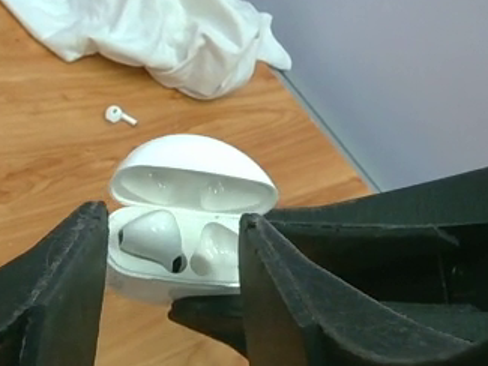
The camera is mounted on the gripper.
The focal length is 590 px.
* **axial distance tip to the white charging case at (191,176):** 1.2 cm.
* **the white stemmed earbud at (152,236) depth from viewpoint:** 15.2 cm.
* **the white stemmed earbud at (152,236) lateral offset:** Left: 0.5 cm.
